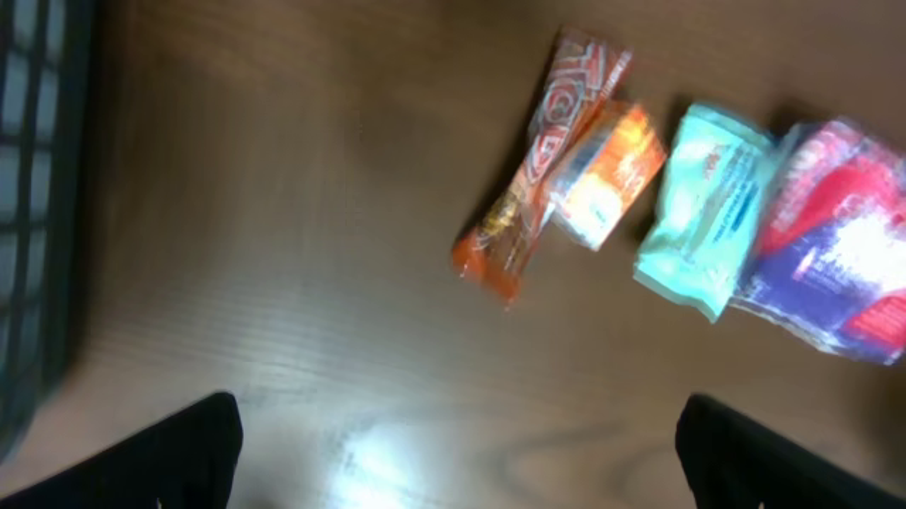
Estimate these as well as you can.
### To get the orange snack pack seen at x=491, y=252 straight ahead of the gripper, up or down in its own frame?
down

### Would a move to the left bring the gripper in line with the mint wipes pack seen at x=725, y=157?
no

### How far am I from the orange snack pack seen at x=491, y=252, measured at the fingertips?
approx. 19.0 centimeters

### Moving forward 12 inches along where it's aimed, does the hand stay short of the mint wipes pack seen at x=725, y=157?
no

